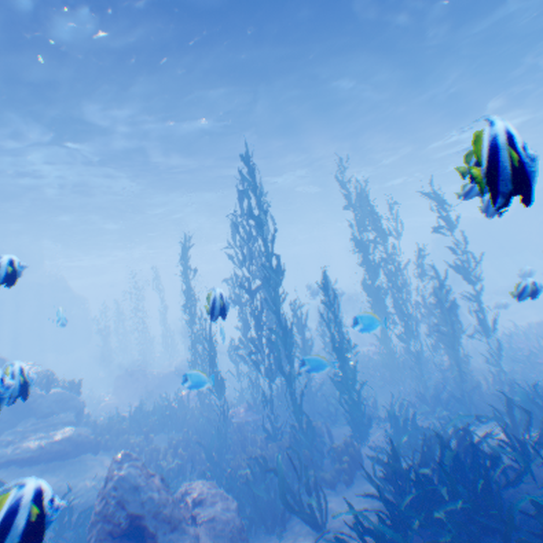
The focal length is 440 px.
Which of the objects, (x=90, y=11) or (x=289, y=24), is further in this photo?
(x=289, y=24)

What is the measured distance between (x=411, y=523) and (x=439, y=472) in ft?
3.85

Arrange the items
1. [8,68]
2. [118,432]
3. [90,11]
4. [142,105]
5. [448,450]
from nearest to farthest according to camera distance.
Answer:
[448,450]
[90,11]
[8,68]
[118,432]
[142,105]

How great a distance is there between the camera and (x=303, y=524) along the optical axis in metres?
9.60

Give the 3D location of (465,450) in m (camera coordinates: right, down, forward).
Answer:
(3.23, 2.95, 8.40)

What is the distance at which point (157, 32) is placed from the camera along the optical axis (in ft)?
39.9

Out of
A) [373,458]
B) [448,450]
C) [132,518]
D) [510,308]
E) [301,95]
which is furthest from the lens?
[510,308]

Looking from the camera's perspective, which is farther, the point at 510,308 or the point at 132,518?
the point at 510,308

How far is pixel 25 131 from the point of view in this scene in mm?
16529

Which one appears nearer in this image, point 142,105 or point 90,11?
point 90,11

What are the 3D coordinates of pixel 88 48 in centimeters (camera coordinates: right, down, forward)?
(-563, -684, 1220)

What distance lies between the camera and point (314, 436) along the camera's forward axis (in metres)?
12.7

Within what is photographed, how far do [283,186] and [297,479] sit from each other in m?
26.3

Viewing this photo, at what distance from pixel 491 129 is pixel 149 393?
22302mm

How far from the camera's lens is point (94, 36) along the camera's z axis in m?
11.7

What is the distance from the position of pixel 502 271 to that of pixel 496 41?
31.3m

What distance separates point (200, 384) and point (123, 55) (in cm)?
1066

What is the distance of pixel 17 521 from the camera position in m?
3.36

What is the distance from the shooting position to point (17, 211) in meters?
26.9

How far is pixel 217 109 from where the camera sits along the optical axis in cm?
1812

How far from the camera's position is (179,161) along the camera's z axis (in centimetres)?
2358

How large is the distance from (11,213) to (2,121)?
13.8 m

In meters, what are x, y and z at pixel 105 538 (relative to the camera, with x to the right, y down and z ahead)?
(-2.61, 4.04, 7.14)
